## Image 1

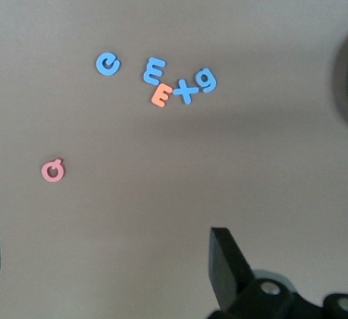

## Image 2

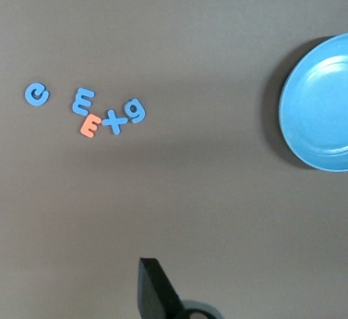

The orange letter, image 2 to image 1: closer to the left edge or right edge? right edge
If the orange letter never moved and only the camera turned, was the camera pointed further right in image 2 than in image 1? yes
